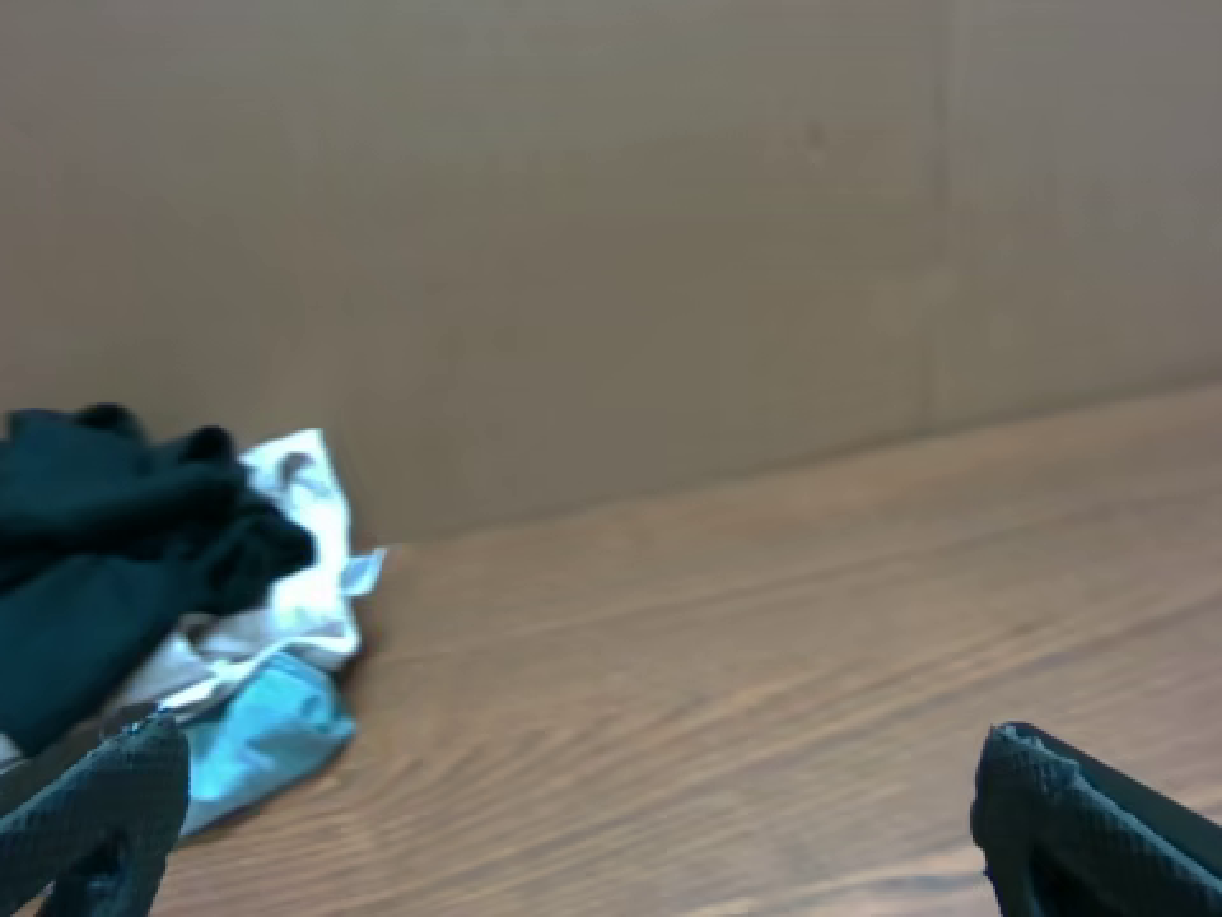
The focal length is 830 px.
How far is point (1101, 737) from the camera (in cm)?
35.5
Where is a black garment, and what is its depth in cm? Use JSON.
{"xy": [62, 533], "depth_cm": 36.8}
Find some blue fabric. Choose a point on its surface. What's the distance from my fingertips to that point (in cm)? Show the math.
Where the fingertips would meet: at (579, 753), depth: about 9.5 cm
Blue fabric: at (266, 739), depth: about 37.7 cm
Ahead = object depth - fingertip depth = 37.7 - 9.5 = 28.2 cm
Right of the fingertips: about -14.6 cm
Down from the fingertips: about 9.4 cm
Straight-line distance = sqrt(ahead^2 + right^2 + down^2) = sqrt(28.2^2 + (-14.6)^2 + 9.4^2) = 33.1 cm
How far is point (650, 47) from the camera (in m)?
0.523
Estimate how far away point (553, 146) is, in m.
0.536
